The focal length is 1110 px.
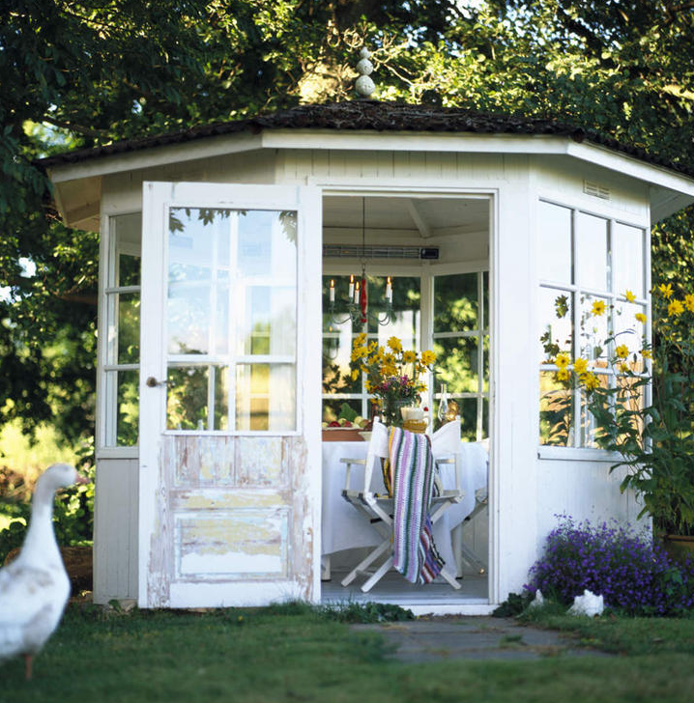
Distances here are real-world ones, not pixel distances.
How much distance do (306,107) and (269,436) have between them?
219cm

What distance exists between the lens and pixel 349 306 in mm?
8761

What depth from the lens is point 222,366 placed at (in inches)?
242

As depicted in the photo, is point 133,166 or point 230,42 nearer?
point 133,166

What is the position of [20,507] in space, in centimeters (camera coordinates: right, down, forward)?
(-447, 214, 1512)

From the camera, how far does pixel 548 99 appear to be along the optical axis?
1038 cm

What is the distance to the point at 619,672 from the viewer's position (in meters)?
4.19

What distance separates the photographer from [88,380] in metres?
14.9

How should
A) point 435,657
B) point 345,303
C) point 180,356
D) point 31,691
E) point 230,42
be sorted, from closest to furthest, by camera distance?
point 31,691 → point 435,657 → point 180,356 → point 345,303 → point 230,42

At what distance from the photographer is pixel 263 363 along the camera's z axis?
243 inches

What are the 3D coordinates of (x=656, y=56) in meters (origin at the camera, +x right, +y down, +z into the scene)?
(3.08, -2.94, 11.06)

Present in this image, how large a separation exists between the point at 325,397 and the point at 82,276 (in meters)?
3.70

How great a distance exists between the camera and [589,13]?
1182cm

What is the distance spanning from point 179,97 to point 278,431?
191 inches

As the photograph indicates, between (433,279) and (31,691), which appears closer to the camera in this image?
(31,691)

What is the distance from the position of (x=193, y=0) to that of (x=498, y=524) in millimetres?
6199

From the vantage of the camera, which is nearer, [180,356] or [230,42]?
[180,356]

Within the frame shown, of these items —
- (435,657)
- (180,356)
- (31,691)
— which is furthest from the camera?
(180,356)

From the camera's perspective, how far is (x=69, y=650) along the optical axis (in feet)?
15.6

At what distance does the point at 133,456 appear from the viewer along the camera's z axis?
22.3 ft

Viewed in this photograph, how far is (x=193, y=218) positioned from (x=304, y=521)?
1.80 m

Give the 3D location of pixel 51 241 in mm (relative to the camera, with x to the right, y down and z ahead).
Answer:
(-3150, -1170, 11785)

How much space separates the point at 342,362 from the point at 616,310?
2.97 m
